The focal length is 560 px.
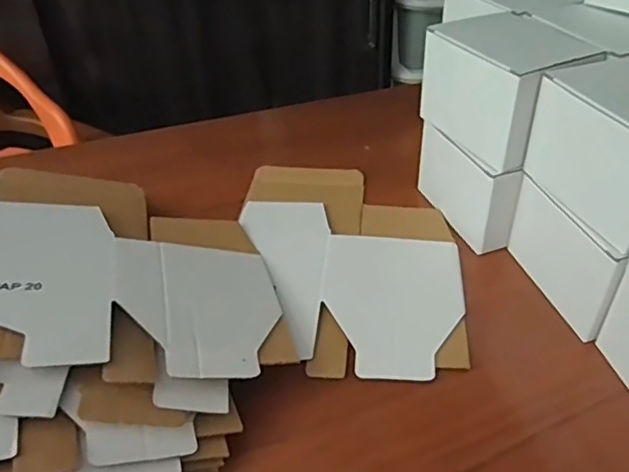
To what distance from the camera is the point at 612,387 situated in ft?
1.195

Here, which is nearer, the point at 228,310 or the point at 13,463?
the point at 13,463

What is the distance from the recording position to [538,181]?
0.415 meters

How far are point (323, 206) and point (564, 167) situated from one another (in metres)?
0.224

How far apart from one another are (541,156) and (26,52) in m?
0.994

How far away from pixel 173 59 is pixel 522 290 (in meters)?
0.961

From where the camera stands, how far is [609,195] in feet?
1.144

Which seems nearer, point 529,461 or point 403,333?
point 529,461

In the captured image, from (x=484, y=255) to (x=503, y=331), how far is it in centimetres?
8.9

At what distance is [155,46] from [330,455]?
1.019 metres

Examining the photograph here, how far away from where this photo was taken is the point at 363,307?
425mm

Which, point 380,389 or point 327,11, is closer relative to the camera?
point 380,389

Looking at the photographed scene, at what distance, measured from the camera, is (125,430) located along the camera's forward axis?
31.3cm

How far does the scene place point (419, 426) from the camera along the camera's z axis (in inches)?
13.89

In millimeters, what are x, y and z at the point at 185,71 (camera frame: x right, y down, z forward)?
(-265, -347, 1206)

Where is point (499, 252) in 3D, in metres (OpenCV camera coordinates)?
(0.164, 0.015, 0.480)

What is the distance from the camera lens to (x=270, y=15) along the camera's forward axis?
3.982ft

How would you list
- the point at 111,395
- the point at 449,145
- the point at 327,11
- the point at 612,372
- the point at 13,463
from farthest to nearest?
1. the point at 327,11
2. the point at 449,145
3. the point at 612,372
4. the point at 111,395
5. the point at 13,463

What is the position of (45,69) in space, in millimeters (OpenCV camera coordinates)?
(-493, -309, 1095)

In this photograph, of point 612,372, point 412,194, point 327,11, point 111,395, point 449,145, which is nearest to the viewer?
point 111,395

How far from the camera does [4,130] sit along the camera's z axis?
1.037 meters

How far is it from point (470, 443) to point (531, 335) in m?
0.105

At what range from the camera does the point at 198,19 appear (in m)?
1.160
